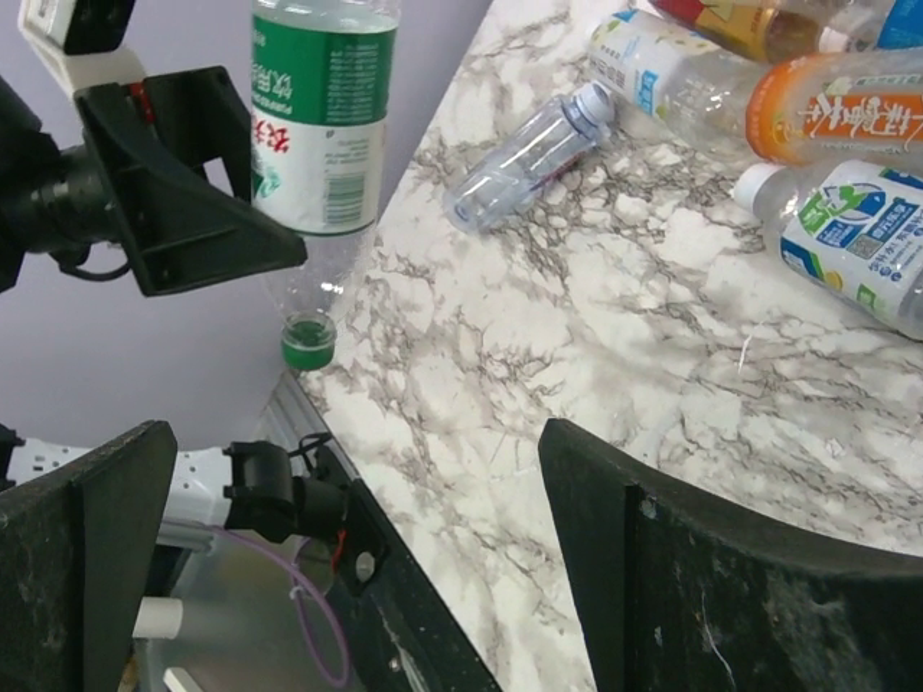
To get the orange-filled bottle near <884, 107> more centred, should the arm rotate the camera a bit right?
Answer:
Yes.
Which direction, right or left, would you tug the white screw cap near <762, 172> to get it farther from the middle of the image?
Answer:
Right.
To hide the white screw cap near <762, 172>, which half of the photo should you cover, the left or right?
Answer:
Right.
